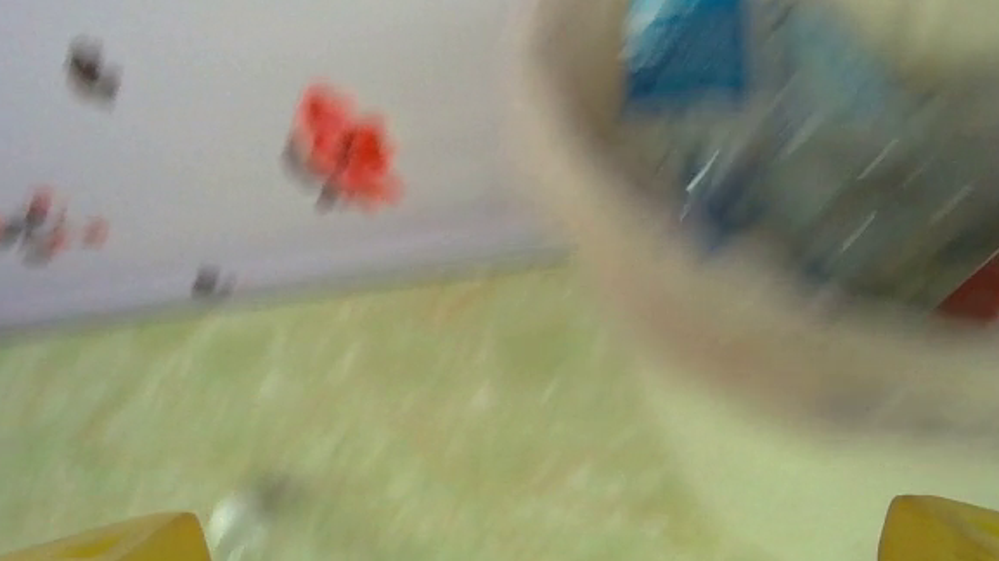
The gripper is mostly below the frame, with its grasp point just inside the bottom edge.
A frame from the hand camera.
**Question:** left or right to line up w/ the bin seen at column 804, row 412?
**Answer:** right

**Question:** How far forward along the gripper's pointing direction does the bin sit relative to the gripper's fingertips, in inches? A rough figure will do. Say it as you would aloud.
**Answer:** three inches

